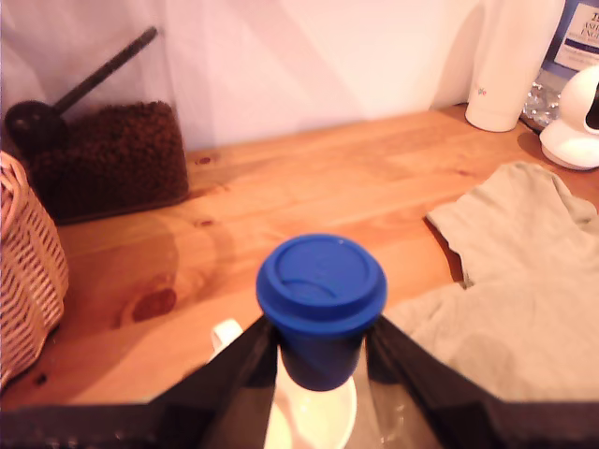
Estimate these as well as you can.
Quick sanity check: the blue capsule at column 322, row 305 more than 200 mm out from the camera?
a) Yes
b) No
b
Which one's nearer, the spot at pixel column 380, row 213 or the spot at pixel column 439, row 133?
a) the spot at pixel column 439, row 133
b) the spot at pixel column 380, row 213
b
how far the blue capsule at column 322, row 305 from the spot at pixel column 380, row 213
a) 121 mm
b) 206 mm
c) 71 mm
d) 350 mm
d
